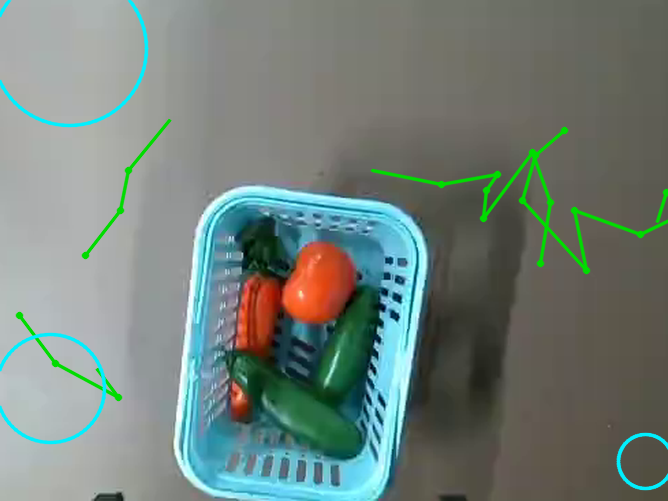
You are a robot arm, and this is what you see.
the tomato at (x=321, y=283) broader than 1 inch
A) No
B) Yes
B
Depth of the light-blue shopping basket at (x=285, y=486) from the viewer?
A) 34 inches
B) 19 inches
B
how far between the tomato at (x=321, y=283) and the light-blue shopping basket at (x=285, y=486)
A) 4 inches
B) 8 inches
B
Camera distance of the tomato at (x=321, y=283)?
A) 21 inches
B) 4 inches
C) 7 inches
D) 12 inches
A
